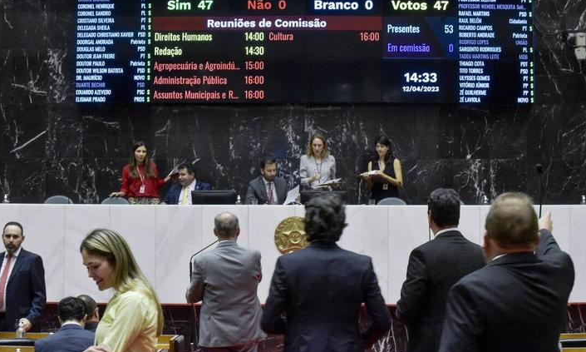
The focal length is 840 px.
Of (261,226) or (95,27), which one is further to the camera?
(95,27)

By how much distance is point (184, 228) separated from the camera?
29.7 ft

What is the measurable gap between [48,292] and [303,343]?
5752 mm

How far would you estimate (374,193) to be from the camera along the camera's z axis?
1147cm

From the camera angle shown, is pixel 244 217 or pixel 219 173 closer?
pixel 244 217

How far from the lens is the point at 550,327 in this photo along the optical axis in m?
2.69

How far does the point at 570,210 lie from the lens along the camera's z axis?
356 inches

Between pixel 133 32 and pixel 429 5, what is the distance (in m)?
4.15

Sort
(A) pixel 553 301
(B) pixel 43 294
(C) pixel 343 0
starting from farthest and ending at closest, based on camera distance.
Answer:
(C) pixel 343 0, (B) pixel 43 294, (A) pixel 553 301

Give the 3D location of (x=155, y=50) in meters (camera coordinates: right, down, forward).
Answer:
(-1.92, -1.75, 11.73)

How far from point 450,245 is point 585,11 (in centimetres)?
962

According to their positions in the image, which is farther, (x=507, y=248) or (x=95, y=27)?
(x=95, y=27)

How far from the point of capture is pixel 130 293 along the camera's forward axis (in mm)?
3233

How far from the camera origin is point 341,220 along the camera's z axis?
13.4ft

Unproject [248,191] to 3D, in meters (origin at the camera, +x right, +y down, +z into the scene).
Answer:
(-0.57, 0.20, 10.83)

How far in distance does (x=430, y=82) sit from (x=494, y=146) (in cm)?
151

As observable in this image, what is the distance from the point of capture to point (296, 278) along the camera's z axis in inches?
156

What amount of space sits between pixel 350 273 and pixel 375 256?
16.2ft

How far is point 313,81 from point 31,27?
4373 mm

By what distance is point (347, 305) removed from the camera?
3973 mm

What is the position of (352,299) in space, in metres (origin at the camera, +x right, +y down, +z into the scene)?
(0.28, 0.58, 3.97)

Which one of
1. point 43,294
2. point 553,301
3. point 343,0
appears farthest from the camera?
point 343,0

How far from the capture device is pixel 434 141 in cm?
1237
